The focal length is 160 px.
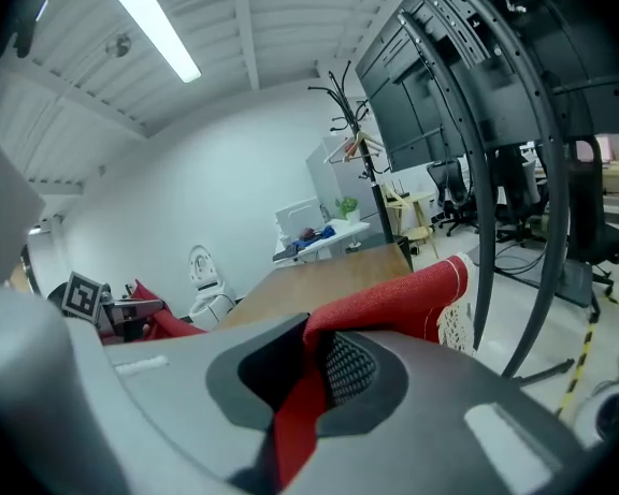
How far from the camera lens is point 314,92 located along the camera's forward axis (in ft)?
5.374

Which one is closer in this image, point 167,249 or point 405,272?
point 405,272

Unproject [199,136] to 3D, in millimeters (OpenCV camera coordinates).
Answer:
(-1394, -1356, 1557)

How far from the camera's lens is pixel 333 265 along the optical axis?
0.626 m

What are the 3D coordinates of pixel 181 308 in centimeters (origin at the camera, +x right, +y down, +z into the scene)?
(-183.7, 90.3, 194.9)

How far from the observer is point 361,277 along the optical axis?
47.0 centimetres

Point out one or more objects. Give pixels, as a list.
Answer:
- red cloth [389,300]

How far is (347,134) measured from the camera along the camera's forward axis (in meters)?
1.309

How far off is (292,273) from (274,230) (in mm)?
1330

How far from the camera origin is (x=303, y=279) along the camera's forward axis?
605mm

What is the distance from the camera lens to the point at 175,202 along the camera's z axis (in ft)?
5.494

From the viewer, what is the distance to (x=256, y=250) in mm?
1951

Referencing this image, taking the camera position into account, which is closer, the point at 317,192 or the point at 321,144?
the point at 321,144

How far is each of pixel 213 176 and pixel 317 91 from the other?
176.9cm

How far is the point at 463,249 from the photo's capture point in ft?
4.652

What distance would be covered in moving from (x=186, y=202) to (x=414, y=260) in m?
2.809

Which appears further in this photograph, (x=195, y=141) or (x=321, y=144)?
(x=195, y=141)

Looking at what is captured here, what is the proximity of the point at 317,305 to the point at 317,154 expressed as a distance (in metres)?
1.483
